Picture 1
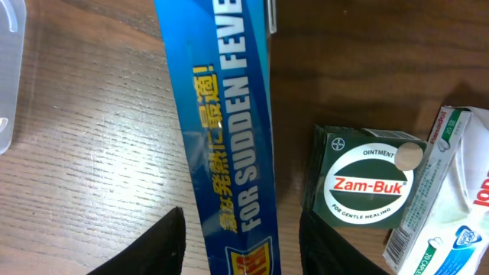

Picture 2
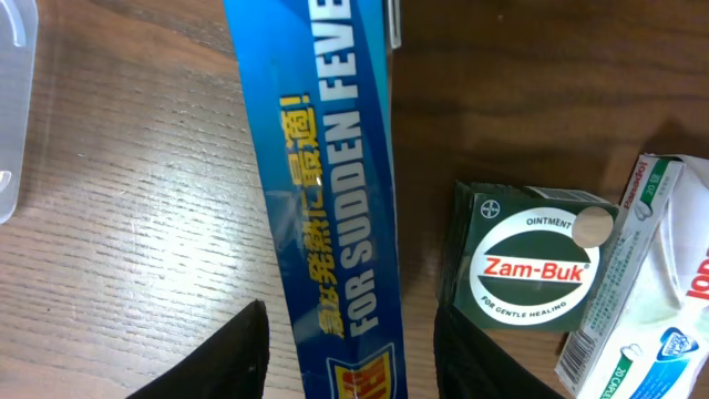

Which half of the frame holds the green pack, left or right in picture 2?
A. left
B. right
B.

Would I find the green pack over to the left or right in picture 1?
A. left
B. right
B.

